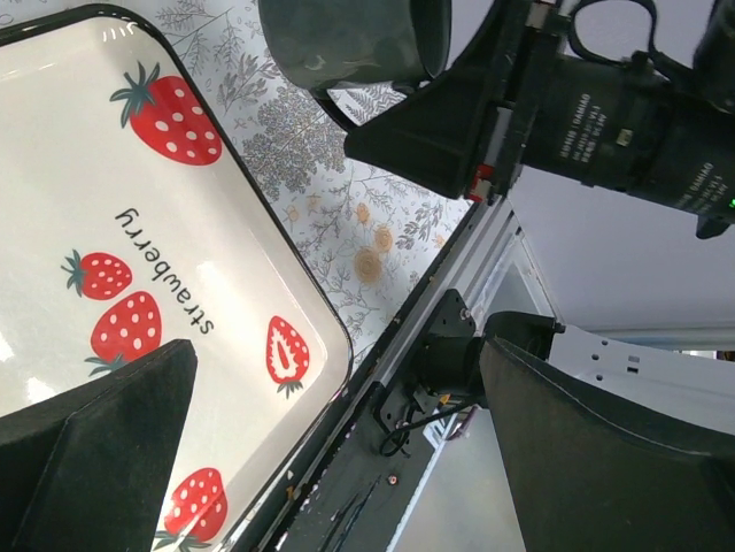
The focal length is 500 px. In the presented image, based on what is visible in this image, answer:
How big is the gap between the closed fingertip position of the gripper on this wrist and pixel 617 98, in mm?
177

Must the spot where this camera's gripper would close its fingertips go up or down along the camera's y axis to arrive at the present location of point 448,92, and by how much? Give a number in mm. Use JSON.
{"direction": "up", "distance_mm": 115}

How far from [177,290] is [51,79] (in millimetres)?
161

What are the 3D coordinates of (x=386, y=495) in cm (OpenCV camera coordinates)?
(1.9, 22.0, 49.3)

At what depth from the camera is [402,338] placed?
1.767 feet

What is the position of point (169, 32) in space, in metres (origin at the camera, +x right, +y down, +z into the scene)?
(-0.157, -0.192, 0.383)

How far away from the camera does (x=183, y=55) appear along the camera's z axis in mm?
389

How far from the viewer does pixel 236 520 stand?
368 mm

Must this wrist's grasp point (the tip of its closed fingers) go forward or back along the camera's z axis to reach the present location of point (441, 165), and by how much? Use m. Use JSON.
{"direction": "forward", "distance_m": 0.124}

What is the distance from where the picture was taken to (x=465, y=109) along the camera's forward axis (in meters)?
0.260

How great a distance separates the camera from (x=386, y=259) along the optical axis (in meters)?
0.540

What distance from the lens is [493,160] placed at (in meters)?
0.254

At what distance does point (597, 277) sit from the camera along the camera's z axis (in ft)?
2.525

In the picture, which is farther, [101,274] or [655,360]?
[655,360]

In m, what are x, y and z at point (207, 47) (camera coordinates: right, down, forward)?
(-0.134, -0.190, 0.407)

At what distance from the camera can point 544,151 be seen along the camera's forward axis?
0.248 metres

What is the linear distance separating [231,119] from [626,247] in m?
0.576

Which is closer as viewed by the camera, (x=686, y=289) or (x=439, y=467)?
(x=439, y=467)

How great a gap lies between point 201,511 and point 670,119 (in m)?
0.376

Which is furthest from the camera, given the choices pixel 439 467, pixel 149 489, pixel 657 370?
pixel 439 467

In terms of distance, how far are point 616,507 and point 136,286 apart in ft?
1.089

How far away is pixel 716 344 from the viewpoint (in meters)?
0.704

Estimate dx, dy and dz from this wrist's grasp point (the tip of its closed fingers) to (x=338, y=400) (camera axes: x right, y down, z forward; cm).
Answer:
(-2.0, 9.8, 32.0)

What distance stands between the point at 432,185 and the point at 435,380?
0.303m

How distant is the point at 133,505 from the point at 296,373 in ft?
1.088

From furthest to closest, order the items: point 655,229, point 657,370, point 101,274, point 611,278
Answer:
point 611,278, point 655,229, point 657,370, point 101,274

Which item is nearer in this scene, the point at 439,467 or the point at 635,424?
the point at 635,424
